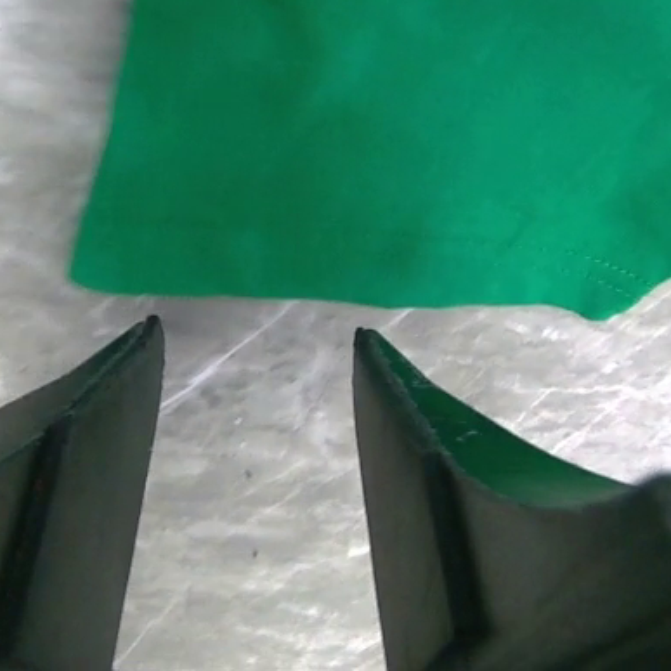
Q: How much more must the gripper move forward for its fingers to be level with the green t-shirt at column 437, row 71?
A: ~5.3 cm
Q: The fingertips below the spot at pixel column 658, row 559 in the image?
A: no
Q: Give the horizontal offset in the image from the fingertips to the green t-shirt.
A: 4.1 cm to the right
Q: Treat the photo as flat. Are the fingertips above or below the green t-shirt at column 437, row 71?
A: below
